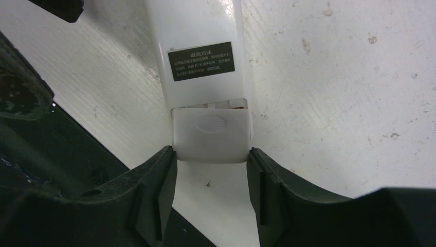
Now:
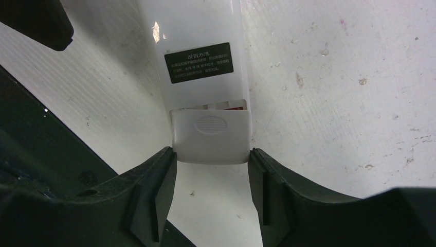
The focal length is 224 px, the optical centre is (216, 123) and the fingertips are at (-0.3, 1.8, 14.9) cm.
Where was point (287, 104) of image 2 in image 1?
[296, 72]
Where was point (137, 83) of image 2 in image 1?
[141, 65]
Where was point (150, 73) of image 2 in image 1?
[154, 54]
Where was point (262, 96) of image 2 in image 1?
[270, 67]
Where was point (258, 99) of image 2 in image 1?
[266, 70]
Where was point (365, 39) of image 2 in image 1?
out of view
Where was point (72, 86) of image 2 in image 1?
[78, 76]
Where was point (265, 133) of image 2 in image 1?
[277, 107]
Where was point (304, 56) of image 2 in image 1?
[307, 19]
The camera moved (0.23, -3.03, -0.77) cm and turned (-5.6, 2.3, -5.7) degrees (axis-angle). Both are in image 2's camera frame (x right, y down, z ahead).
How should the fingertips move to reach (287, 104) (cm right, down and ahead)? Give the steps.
Same point in image 1: (296, 72)
Lens distortion: small
Corrected for the turn = (296, 72) rotated by (5.6, -2.3, 5.7) degrees = (294, 57)
Disparity in y = 57 - 104 = -47 px
Pixels from centre = 57 - 123 = -66 px
Depth = (focal length · move down - pixels from centre · move ahead) / disparity = (224 · (-3.03) - (-66) · (-0.77)) / (-47) = (-678.72 - 50.82) / (-47) = -729.54 / (-47) = 15.5 cm
Right of the camera = (x - centre x) · depth / focal length = (287 - 216) · 15.5 / 224 = 4.9 cm
Down from the camera = (y - centre y) · depth / focal length = (104 - 123) · 15.5 / 224 = -1.3 cm
From the fingertips = (right, down, depth) - fingertips = (4.9, -1.3, 15.5) - (-0.3, 1.8, 14.9) = (5.2, -3.1, 0.6) cm
Is that point where the fingertips would close? no
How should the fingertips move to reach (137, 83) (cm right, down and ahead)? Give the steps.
Same point in image 1: (141, 65)
Lens distortion: small
Corrected for the turn = (141, 65) rotated by (5.6, -2.3, 5.7) degrees = (136, 32)
Disparity in y = 32 - 83 = -51 px
Pixels from centre = 32 - 123 = -91 px
Depth = (focal length · move down - pixels from centre · move ahead) / disparity = (224 · (-3.03) - (-91) · (-0.77)) / (-51) = (-678.72 - 70.07) / (-51) = -748.79 / (-51) = 14.7 cm
Right of the camera = (x - centre x) · depth / focal length = (137 - 216) · 14.7 / 224 = -5.2 cm
Down from the camera = (y - centre y) · depth / focal length = (83 - 123) · 14.7 / 224 = -2.6 cm
From the fingertips = (right, down, depth) - fingertips = (-5.2, -2.6, 14.7) - (-0.3, 1.8, 14.9) = (-4.9, -4.4, -0.2) cm
Is that point where the fingertips would close? no
